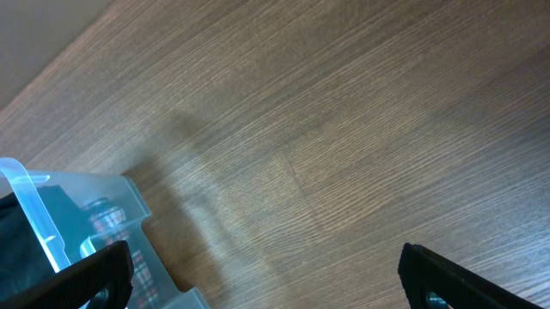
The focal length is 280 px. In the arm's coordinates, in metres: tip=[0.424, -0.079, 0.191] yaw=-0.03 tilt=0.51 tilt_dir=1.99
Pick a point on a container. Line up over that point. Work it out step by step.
Container: at (84, 209)
Where the gripper would land: (318, 191)
Error right in the picture ≈ -0.233 m
Error up in the picture ≈ -0.019 m
Picture right, in the arm's axes = (cos(yaw), sin(yaw)) = (cos(-0.03), sin(-0.03)) = (1.000, -0.030)
Picture up, in the arm's axes = (-sin(yaw), cos(yaw)) = (0.030, 1.000)
Move = error right * picture right + error up * picture up = -0.233 * (1.000, -0.030) + (-0.019) * (0.030, 1.000) = (-0.234, -0.012) m
New position = tip + move = (0.424, -0.079) + (-0.234, -0.012) = (0.190, -0.091) m
Distance to move = sqrt((-0.234)^2 + (-0.012)^2) = 0.234 m
Lined up before the move (within 0.02 m)? 0.234 >= 0.02, so no
